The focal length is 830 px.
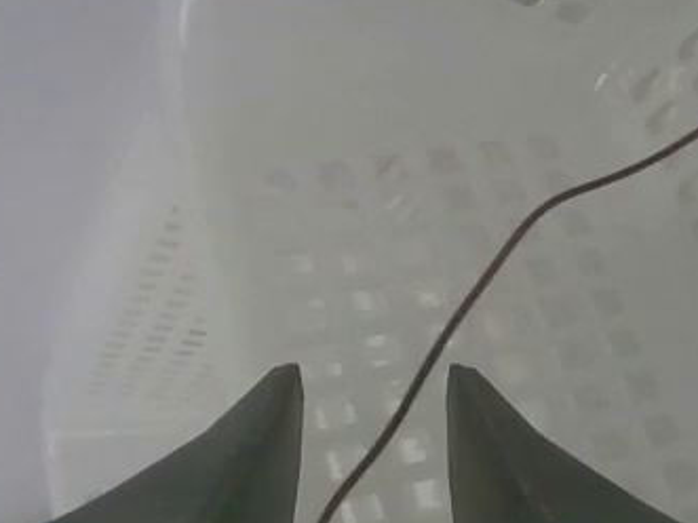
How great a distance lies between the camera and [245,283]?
171 mm

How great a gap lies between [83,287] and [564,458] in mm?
262

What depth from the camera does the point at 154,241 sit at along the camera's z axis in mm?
279

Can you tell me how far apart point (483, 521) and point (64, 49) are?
176 millimetres

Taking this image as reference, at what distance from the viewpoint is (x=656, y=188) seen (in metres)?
0.191

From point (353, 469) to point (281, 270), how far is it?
0.043m

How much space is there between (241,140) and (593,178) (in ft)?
0.276

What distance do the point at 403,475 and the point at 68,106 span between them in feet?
0.478

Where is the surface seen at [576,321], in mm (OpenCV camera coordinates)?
(51, 14, 183)

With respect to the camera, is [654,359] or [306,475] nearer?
[306,475]

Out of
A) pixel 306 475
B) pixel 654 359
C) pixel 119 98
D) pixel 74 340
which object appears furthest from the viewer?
pixel 74 340

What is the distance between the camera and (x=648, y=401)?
17.9cm

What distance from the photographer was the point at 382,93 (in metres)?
0.190

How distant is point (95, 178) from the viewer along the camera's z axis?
27.4cm

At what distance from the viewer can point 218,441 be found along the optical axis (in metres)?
0.101

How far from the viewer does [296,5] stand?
185 mm

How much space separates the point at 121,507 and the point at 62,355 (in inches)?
12.24

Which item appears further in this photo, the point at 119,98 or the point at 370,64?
the point at 119,98

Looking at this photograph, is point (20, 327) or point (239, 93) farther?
point (20, 327)

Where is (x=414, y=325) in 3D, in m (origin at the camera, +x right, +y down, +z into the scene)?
(0.014, 0.014, 0.174)

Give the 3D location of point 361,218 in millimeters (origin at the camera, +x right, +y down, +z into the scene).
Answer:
(3, -9, 181)

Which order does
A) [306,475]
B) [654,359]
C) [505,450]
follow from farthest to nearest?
[654,359], [306,475], [505,450]

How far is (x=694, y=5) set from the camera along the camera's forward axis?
0.179 meters
